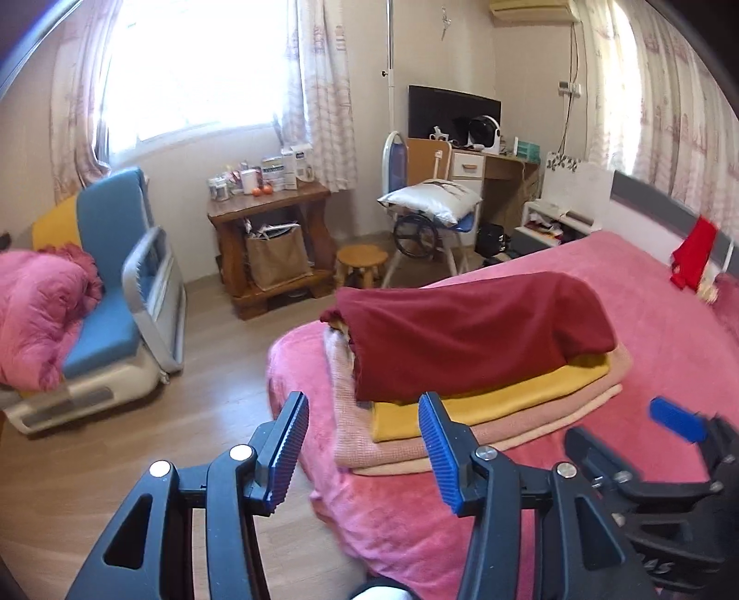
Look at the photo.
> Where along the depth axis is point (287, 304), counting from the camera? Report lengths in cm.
140.6 cm
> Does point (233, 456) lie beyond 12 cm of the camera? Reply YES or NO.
NO
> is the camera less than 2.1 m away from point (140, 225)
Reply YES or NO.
YES
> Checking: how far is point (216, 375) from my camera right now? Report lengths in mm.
1032 mm
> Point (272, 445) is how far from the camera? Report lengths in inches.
3.3 in
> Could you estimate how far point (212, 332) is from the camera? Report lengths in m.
1.250 m
